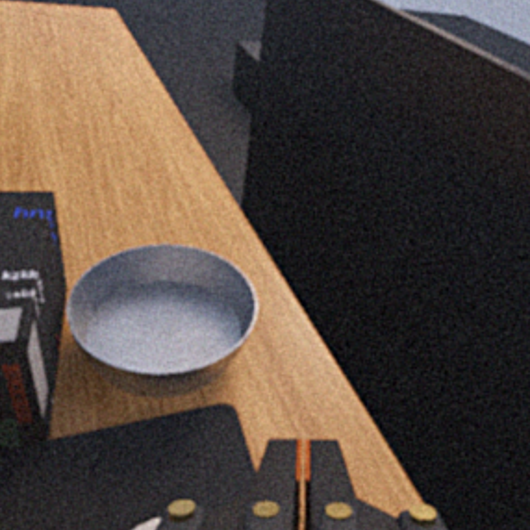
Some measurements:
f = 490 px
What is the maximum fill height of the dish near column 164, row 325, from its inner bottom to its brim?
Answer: 3.0 cm.
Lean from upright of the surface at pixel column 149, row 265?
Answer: 15°.
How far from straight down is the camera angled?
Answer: 51°.
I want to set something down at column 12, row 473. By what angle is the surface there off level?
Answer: 0°.
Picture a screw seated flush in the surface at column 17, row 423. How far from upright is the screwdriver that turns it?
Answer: 90°.
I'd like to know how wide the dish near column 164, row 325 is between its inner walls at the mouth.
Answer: 11.8 cm.
